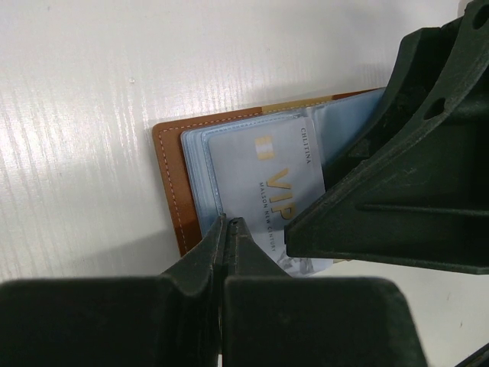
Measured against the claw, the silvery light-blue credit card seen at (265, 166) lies right.
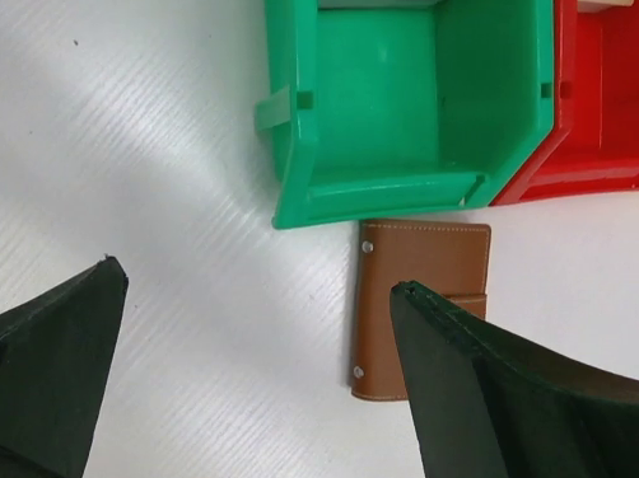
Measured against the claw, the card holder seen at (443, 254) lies right.
